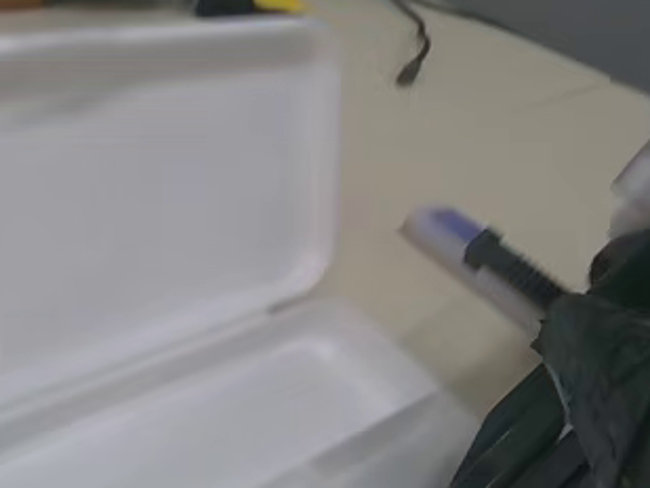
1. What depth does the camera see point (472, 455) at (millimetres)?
Depth: 229 mm.
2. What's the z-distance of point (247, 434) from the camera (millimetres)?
Roughly 237 mm.
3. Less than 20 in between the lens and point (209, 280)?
yes
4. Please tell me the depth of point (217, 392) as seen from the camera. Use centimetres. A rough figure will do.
It's 25 cm away.
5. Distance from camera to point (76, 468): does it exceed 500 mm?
no
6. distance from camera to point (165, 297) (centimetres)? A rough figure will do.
Point (165, 297) sits about 27 cm away.
